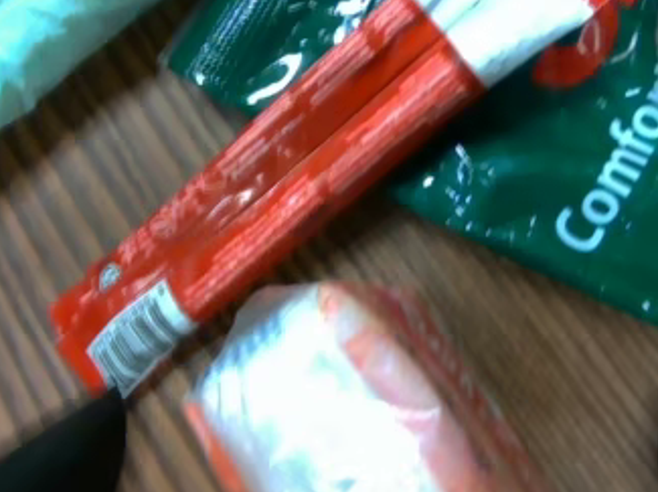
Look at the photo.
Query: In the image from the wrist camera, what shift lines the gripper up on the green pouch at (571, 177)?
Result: Right: 3.7 centimetres and up: 1.5 centimetres
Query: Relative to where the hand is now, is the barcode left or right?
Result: Left
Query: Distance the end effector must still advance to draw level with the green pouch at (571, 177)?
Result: 5.2 centimetres
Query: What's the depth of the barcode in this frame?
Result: 14.9 centimetres
